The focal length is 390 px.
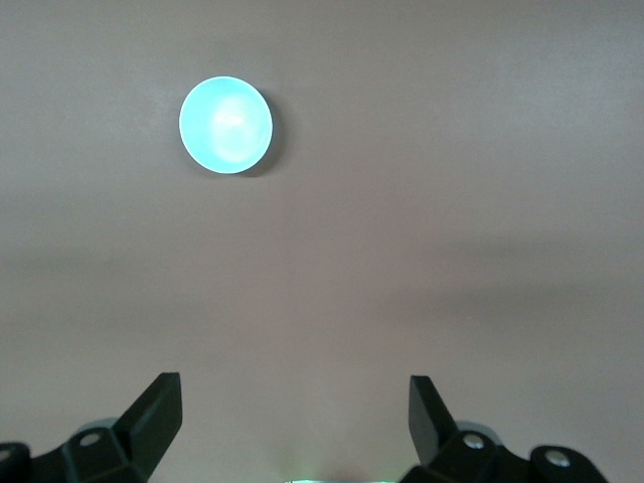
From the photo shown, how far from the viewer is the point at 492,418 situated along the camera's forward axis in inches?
24.50

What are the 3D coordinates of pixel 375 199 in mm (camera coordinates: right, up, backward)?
(73, 61, -554)

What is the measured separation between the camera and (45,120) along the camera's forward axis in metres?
0.543

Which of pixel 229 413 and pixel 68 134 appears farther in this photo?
pixel 229 413

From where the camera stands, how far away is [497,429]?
2.054ft

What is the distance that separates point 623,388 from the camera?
0.603 meters

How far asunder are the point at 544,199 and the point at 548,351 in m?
0.236

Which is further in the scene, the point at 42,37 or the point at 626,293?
the point at 626,293

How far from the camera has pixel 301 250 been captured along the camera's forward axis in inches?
22.52

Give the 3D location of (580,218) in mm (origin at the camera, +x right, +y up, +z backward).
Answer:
(364, 35, -550)

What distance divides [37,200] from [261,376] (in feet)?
1.398

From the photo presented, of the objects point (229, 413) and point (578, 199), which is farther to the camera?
point (229, 413)

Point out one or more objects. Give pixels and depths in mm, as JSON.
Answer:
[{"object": "blue bowl", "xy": [226, 127], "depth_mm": 536}]

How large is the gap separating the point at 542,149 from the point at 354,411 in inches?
19.00

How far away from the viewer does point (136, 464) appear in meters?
0.115

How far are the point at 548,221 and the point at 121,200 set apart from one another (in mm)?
618

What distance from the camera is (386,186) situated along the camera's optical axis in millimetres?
549

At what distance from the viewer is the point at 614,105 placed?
0.517 m
